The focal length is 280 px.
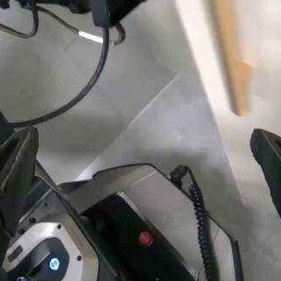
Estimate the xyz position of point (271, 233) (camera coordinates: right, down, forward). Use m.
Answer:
(0.314, 0.224, 0.688)

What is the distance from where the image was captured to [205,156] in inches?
33.03

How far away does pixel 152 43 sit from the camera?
0.872 metres

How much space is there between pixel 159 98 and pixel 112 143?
234 millimetres

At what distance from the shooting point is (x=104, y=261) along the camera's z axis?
1.259ft

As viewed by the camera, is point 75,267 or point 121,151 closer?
point 75,267

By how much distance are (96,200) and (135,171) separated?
122 millimetres

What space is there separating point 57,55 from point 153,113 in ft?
1.258

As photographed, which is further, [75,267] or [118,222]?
[118,222]

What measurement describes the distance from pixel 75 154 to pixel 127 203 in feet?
1.413

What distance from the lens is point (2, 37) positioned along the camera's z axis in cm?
65.5

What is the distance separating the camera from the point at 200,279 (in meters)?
0.512

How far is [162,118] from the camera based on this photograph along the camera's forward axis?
957 mm

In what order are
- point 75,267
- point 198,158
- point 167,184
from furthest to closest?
point 198,158
point 167,184
point 75,267

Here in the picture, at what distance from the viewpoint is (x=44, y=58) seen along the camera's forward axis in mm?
732

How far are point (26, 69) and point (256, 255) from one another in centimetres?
74.5

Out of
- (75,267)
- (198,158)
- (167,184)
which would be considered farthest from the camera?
(198,158)

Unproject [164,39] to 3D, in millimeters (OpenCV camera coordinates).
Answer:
(75, -318, 886)

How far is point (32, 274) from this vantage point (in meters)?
0.409

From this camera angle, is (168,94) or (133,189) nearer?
(133,189)

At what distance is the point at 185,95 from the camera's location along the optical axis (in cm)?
94.8

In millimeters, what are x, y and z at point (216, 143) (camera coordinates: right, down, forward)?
(223, 8, 843)

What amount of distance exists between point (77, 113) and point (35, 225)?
20.37 inches
